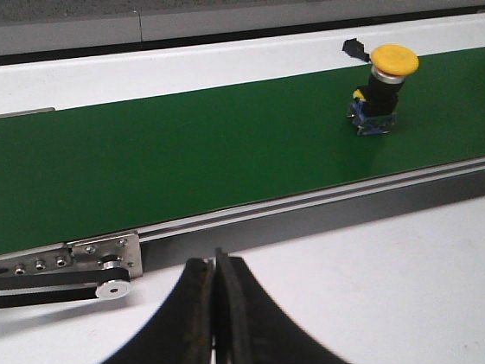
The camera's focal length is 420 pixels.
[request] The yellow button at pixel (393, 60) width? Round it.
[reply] approximately 4cm
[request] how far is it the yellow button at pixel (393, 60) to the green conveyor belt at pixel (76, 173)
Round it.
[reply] approximately 28cm
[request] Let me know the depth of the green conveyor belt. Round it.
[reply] approximately 36cm
